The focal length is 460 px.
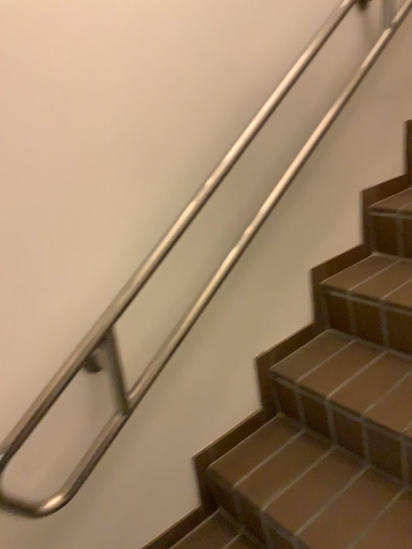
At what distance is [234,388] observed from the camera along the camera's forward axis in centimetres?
136

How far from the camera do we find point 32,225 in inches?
34.3

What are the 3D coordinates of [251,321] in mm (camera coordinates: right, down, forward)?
(135, 157, 1354)

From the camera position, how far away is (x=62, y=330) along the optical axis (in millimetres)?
960

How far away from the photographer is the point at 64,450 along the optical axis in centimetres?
102

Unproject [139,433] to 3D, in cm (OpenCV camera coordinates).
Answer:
(-16, 41, 115)

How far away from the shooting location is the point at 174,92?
3.34ft

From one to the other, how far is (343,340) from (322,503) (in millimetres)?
511

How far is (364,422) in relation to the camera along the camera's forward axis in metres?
1.14

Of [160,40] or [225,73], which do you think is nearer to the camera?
[160,40]

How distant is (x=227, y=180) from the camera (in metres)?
1.18

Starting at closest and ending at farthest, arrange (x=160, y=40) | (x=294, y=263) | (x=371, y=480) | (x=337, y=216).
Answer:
(x=160, y=40) < (x=371, y=480) < (x=294, y=263) < (x=337, y=216)

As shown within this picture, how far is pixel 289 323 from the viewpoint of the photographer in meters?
1.48

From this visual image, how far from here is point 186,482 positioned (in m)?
1.30

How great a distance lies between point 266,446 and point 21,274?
0.87 m

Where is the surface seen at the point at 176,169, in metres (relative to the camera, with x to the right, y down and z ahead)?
(-0.07, -0.23, 1.07)

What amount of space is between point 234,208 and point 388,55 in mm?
852

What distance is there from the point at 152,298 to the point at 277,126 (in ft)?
1.95

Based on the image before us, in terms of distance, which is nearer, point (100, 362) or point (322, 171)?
point (100, 362)

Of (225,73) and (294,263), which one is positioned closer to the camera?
(225,73)

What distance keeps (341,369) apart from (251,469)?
39 centimetres

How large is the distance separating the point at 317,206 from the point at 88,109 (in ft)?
2.67

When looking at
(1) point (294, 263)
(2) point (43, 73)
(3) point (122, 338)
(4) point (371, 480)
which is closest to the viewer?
(2) point (43, 73)
